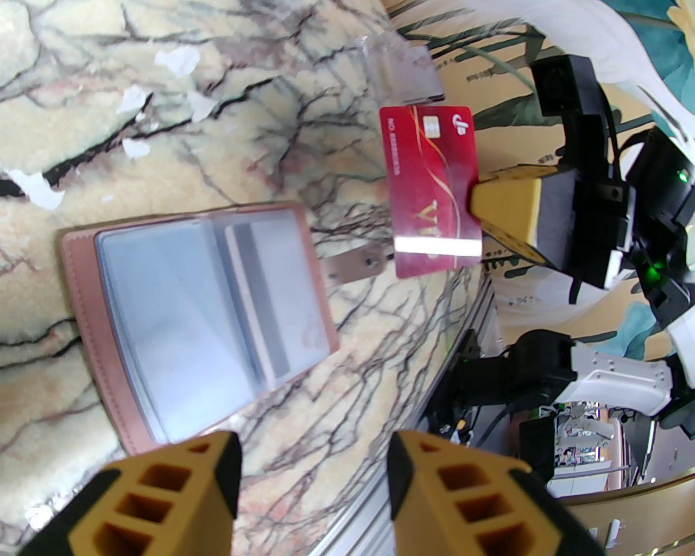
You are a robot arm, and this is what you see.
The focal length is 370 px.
* **estimated depth of the flat dusty-pink folding card holder seen at (106, 326):** 12.9 cm.
* **less depth (the red rectangular plastic card seen at (431, 190) vs point (395, 337)):** The red rectangular plastic card seen at (431, 190).
* **point (374, 134) distance from lens:** 36.3 cm.
* **point (438, 387) range from camera:** 37.1 cm.
* **point (240, 368) camera distance:** 17.4 cm.
* **distance camera to point (330, 219):** 27.4 cm.
* **the flat dusty-pink folding card holder seen at (106, 326) / point (374, 134) distance:** 32.2 cm.
